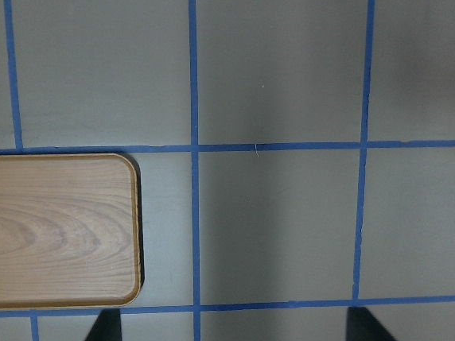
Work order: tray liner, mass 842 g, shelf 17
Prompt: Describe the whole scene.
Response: A grey surface is divided into rectangles by blue lines. A brown wood-grain tray with rounded corners sits at the left, partly out of view, and the rest of the surface is empty. Two dark, blurry shapes, likely the gripper's fingertips, show at the bottom edge.

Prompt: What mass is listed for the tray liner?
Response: The listed mass is 842 g.

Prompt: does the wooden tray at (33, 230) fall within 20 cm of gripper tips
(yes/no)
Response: no

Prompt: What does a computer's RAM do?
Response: RAM temporarily holds the data and programs the computer is currently using.

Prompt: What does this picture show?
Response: It shows a wood-grain tray on a grey surface marked with a grid of blue lines.

